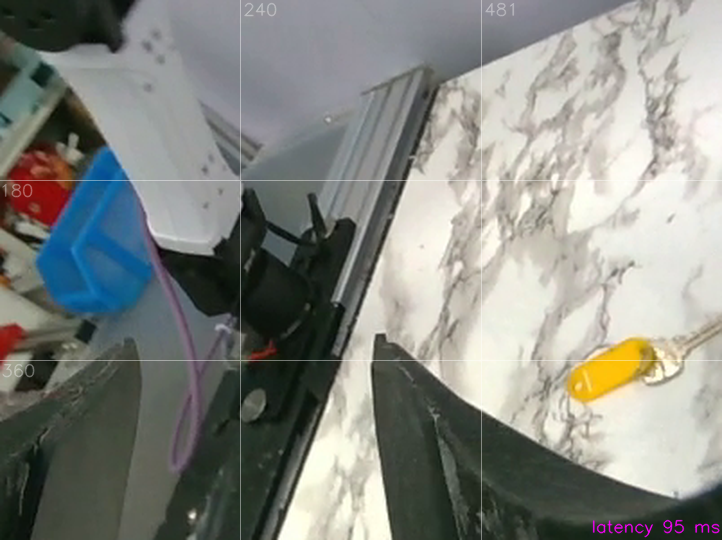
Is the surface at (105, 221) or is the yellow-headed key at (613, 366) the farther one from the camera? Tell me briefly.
Looks like the surface at (105, 221).
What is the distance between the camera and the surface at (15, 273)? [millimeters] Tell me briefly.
Estimated at 2147 mm.
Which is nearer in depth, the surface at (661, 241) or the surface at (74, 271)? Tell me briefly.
The surface at (661, 241) is nearer.
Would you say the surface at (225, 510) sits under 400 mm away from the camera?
no
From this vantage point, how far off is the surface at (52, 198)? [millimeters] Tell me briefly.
Approximately 2142 mm.
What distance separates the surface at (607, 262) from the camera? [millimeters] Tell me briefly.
Around 429 mm.
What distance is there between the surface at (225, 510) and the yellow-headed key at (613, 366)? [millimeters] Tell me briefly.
Roughly 314 mm in a straight line.
